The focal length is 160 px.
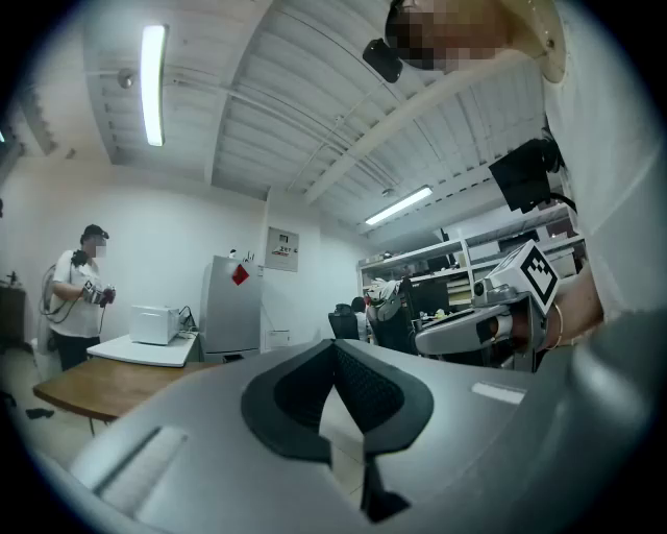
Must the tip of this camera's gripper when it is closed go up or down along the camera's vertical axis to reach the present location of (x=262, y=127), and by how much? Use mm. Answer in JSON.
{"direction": "up", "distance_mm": 1606}

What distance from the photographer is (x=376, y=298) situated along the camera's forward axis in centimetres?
123.4

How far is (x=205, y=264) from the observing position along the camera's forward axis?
165.5cm

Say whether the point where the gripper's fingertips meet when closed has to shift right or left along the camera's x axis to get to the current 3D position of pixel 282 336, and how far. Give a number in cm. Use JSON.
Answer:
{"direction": "left", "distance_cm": 64.9}

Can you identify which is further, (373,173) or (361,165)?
(373,173)

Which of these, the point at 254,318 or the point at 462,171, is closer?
the point at 254,318

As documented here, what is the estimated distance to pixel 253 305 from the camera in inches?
55.82

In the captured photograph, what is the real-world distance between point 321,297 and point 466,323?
2.560 m

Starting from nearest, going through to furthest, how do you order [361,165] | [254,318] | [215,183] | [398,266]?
[254,318] → [361,165] → [215,183] → [398,266]

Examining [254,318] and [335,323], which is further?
[335,323]

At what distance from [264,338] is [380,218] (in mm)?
2471

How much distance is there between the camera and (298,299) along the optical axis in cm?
211.8

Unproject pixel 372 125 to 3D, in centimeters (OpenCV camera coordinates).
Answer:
(44.2, -158.3, 141.6)

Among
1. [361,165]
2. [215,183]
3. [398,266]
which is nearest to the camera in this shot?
[361,165]

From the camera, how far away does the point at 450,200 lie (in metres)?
2.545

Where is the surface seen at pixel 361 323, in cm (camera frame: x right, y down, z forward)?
(35.5, 76.7, 194.9)

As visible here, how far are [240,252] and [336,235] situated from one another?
1.889 m

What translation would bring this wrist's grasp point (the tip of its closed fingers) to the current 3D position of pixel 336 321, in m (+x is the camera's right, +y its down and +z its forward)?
(0.025, 0.718, 1.943)

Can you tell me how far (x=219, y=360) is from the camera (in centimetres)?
105.4

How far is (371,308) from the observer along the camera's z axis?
1.259 m

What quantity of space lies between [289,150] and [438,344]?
2313 millimetres

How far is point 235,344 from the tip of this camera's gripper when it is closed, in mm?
1554

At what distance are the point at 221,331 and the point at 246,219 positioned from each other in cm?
161.0

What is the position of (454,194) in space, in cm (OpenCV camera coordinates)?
(236.8, -137.5, 247.7)

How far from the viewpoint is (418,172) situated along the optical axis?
2087 millimetres

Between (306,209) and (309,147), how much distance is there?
1.046 metres

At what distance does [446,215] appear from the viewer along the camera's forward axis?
2619 millimetres
